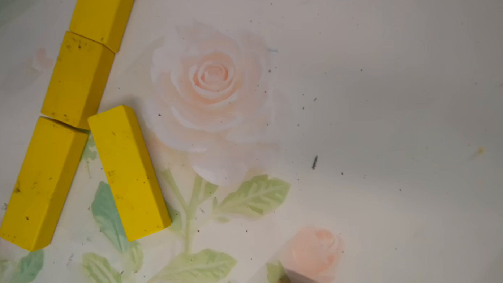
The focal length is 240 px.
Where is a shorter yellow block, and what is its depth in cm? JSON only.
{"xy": [84, 60], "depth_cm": 17.9}
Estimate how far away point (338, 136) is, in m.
0.191
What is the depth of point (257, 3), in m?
0.190
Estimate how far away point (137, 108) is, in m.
0.194
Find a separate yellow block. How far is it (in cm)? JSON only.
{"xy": [58, 142], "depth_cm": 17.9}
